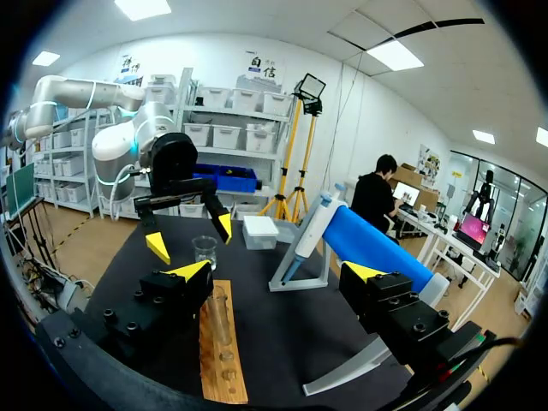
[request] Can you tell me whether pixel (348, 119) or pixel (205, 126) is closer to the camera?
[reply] pixel (205, 126)
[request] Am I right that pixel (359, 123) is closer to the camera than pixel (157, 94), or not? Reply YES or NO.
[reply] NO
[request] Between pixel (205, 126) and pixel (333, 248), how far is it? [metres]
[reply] 1.77 metres
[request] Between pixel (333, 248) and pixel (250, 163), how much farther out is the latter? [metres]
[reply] 2.08 metres
